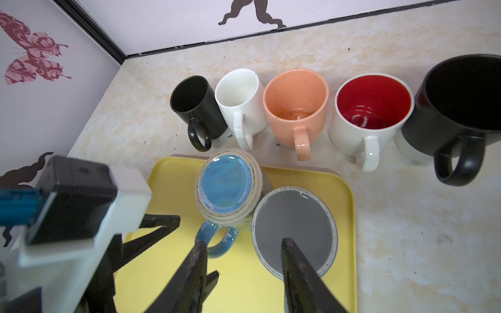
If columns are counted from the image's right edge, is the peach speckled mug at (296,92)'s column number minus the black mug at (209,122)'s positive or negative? negative
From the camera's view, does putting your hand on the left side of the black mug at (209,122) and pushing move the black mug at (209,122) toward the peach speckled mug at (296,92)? yes
